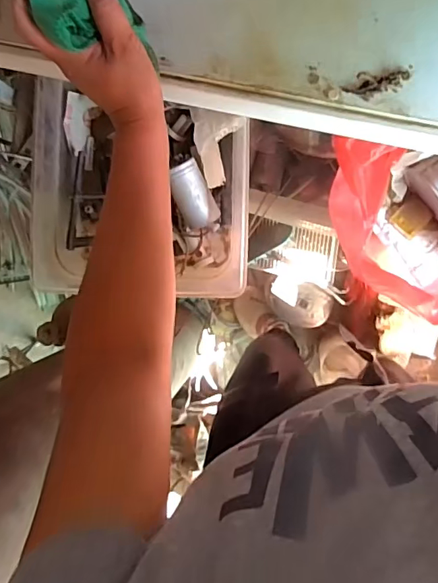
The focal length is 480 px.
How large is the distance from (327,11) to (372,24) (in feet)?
0.143

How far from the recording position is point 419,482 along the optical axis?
24.6 centimetres

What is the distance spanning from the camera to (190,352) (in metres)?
1.379

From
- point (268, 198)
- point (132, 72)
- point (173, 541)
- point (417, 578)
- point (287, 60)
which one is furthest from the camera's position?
point (268, 198)

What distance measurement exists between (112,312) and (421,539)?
0.797 feet

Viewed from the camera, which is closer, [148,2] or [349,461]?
[349,461]

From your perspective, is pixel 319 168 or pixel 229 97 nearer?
pixel 229 97

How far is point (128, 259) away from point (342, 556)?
0.246 m

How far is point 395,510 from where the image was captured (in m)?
0.237

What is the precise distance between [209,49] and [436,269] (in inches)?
16.09

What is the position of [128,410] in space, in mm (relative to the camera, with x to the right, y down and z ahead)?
(-60, 75, 343)

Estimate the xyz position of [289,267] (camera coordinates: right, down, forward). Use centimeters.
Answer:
(17.8, -7.0, 119.4)

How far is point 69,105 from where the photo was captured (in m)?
0.605

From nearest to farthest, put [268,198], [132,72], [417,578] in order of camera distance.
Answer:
1. [417,578]
2. [132,72]
3. [268,198]

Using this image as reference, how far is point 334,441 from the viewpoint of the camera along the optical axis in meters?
0.307

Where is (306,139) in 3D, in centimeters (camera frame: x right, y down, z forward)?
(12.5, -22.0, 65.0)

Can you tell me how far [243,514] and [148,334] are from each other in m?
0.151

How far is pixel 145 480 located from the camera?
0.331 m

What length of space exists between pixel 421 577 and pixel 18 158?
0.655 m

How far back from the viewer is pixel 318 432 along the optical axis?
0.323 m

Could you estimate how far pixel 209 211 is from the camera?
58.1 cm

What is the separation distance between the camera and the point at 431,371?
54.88 inches

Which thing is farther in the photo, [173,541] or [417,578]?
[173,541]
